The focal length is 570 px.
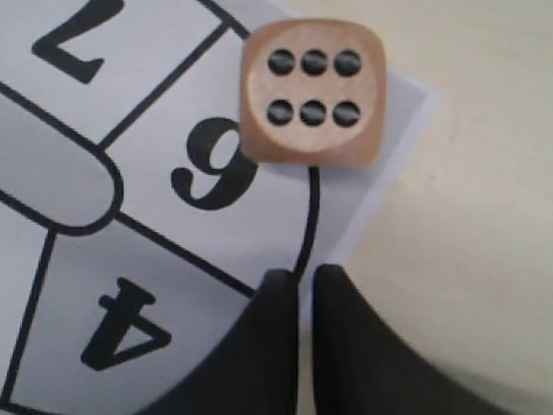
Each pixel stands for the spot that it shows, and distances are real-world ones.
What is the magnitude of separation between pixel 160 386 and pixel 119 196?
1.89 inches

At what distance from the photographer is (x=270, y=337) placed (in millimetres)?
87

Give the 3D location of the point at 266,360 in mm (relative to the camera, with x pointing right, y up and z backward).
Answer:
(-1, -21, -80)

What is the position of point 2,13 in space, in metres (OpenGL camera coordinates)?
(-0.069, 0.049, -0.145)

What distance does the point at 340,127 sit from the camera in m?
0.11

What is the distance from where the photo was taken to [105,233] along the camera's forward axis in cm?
14.5

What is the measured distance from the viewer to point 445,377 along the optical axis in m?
0.07

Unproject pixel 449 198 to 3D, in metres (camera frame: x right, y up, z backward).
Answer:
(0.043, 0.002, -0.141)

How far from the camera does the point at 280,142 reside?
11.3 centimetres

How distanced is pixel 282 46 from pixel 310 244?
0.05m

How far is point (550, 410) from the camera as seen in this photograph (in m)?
0.14

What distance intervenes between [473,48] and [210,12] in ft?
0.22

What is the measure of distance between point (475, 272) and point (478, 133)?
0.111ft

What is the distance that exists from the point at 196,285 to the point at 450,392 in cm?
8.5

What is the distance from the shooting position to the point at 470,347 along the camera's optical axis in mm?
142

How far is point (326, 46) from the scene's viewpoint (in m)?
0.11

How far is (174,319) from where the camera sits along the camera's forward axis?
145mm
